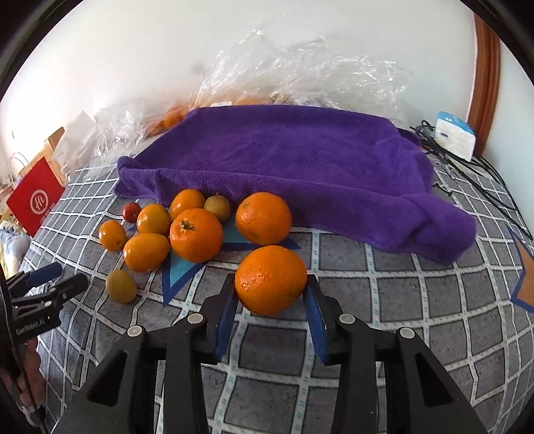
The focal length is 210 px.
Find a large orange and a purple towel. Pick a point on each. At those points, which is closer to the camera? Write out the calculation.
Large orange: at (271, 276), depth ≈ 9.5 cm
Purple towel: at (345, 172), depth ≈ 20.9 cm
Depths: 9.5 < 20.9
Answer: large orange
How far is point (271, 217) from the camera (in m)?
0.14
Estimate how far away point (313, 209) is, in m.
0.16
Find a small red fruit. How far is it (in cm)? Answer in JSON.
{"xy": [130, 210], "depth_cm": 18.2}
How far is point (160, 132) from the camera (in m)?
0.38
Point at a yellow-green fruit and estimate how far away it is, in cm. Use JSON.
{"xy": [121, 288], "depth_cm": 12.0}
